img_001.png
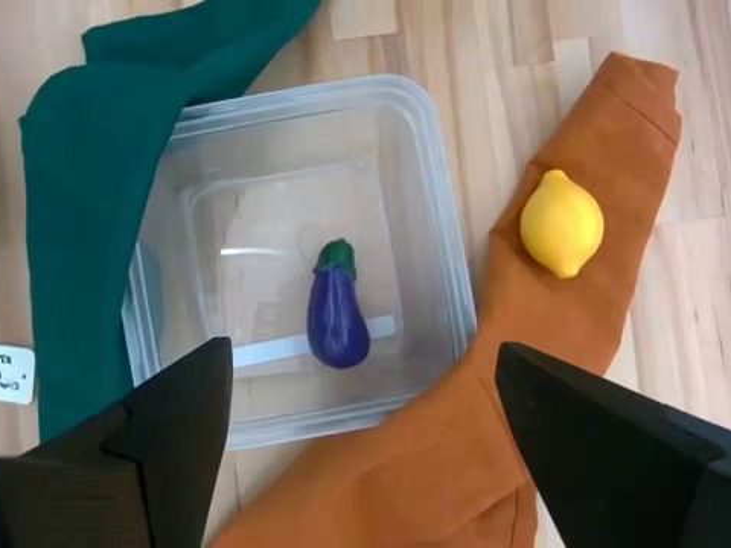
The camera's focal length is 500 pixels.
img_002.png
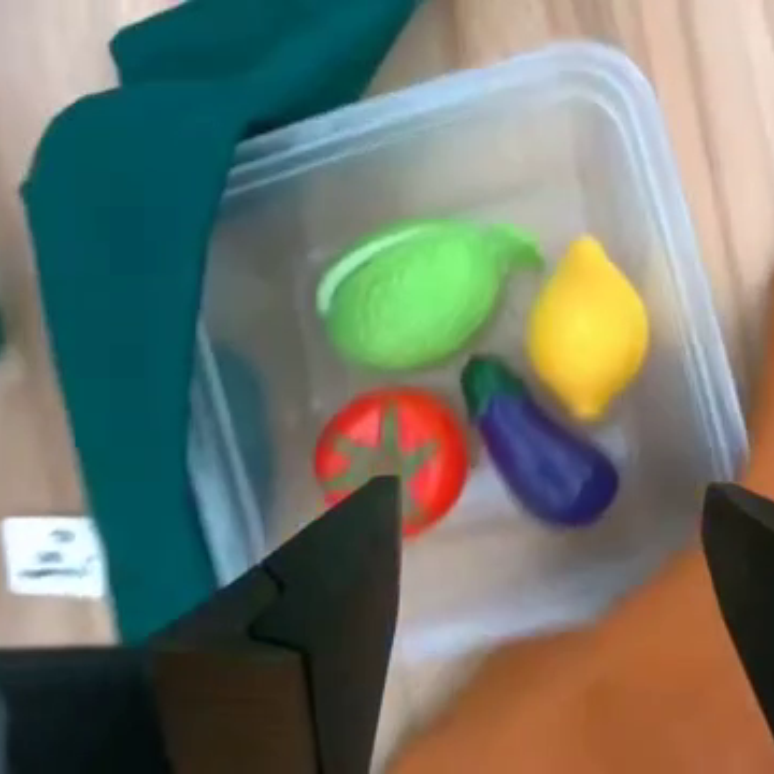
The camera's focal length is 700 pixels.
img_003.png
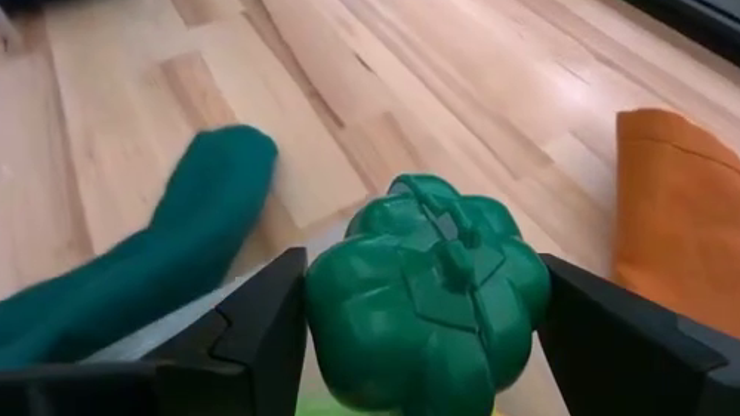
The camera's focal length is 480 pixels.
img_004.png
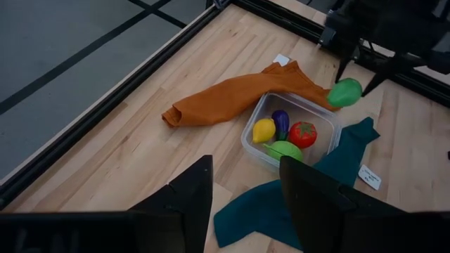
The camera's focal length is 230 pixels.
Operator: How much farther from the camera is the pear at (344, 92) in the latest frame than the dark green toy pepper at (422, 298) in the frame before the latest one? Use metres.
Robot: 0.300
